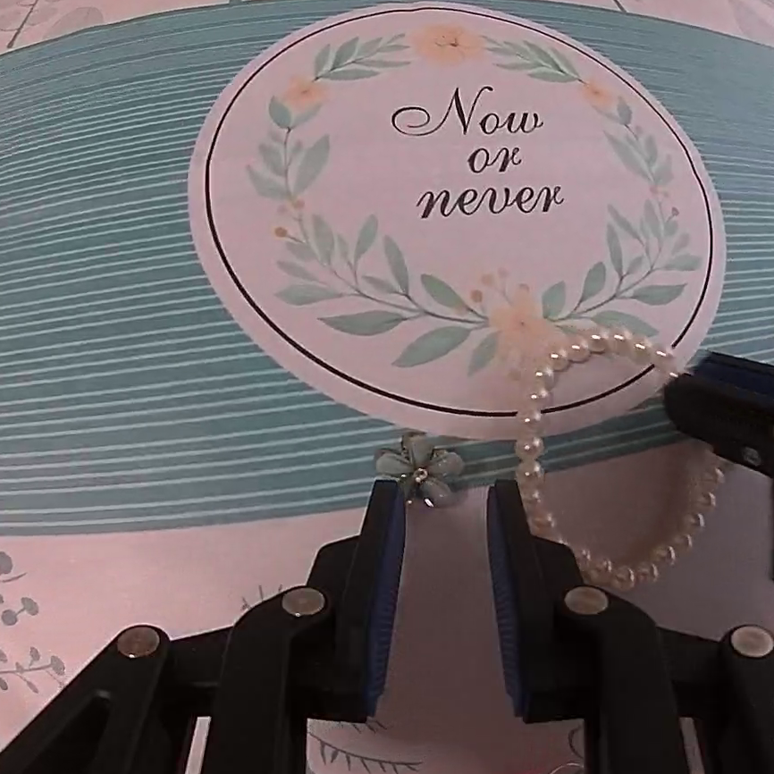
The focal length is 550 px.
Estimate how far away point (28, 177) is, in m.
0.159
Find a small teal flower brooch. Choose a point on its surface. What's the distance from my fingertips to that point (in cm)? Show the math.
Where the fingertips would meet: at (446, 489), depth ≈ 13.1 cm
Small teal flower brooch: at (419, 464), depth ≈ 14.4 cm
Forward = object depth − fingertip depth = 14.4 − 13.1 = 1.3 cm
Right of the fingertips ≈ -0.7 cm
Down from the fingertips ≈ -0.3 cm
Straight-line distance = √(forward² + right² + down²) = √(1.3² + (-0.7)² + (-0.3)²) = 1.5 cm
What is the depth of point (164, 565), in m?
0.122
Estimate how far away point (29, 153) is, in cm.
16.3
